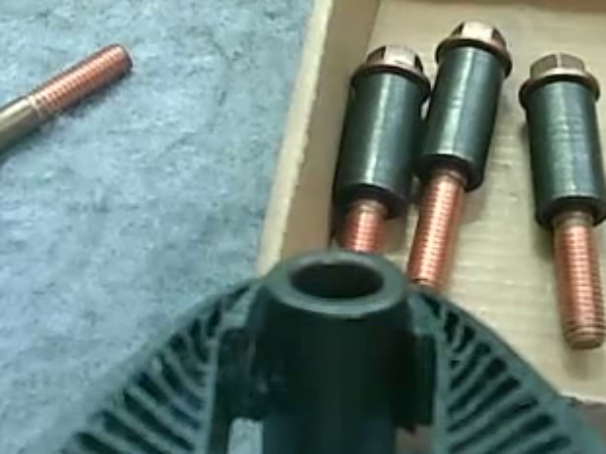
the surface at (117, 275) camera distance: 22.1 cm.
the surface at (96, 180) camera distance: 23.5 cm.
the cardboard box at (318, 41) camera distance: 18.6 cm.
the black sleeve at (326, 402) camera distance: 11.8 cm.
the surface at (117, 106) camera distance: 24.7 cm.
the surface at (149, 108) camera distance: 24.6 cm.
